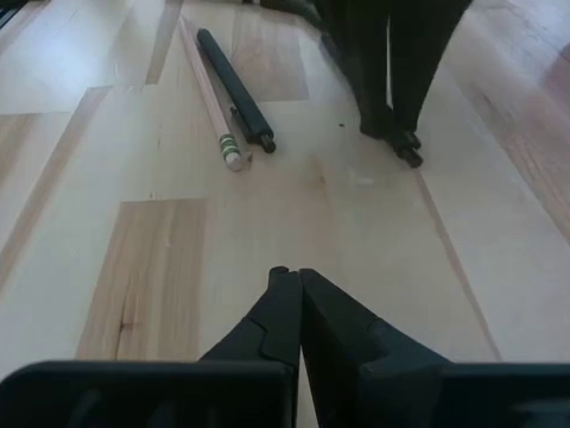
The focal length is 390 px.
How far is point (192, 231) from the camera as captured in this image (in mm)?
154

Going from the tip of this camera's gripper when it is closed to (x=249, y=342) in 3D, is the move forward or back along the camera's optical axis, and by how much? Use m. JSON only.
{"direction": "back", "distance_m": 0.046}

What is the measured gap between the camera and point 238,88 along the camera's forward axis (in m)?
0.21

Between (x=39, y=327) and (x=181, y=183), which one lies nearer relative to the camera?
(x=39, y=327)

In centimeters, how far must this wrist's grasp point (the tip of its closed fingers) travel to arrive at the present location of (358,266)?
4.1

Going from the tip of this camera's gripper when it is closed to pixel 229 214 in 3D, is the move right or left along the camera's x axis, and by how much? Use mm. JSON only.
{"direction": "left", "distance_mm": 27}

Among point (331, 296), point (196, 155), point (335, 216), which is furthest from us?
point (196, 155)

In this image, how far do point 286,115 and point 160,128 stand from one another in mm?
67

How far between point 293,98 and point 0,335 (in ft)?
0.58

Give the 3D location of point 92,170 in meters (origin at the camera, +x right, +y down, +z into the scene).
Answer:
(-0.092, -0.021, 0.178)

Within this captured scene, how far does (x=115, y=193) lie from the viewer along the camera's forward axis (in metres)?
0.17

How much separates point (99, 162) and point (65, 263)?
60mm

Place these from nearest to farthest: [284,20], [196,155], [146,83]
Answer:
[196,155] < [146,83] < [284,20]

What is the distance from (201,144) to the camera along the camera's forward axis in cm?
19.2

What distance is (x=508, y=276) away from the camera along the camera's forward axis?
0.14 m

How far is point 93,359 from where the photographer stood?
0.12 meters

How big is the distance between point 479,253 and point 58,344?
15.1 centimetres

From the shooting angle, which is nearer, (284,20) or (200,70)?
(200,70)

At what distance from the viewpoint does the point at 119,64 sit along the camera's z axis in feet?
0.81

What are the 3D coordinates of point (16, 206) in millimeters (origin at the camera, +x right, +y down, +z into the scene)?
(-119, -3, 162)

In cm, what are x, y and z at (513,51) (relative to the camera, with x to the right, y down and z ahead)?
(14.7, -10.5, 25.7)

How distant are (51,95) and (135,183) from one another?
106 mm

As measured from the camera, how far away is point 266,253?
147 millimetres

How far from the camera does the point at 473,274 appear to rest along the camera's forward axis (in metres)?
0.14

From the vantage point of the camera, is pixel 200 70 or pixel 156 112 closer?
pixel 156 112

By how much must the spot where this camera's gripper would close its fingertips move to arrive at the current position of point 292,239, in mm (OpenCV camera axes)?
(-1, -9, 42)

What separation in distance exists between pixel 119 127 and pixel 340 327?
17.7 cm
